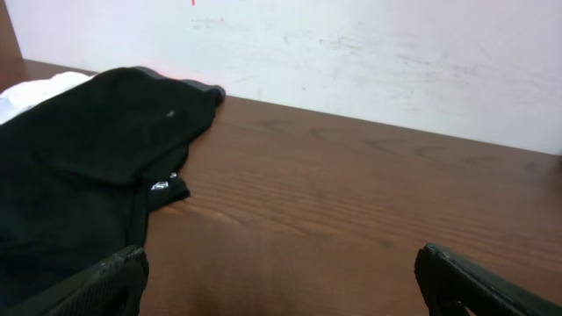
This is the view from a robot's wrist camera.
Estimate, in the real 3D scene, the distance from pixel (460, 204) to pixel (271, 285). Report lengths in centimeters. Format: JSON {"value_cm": 32.0}
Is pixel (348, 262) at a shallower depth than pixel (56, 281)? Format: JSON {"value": false}
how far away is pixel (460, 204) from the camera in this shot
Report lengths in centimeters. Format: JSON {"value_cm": 41.9}
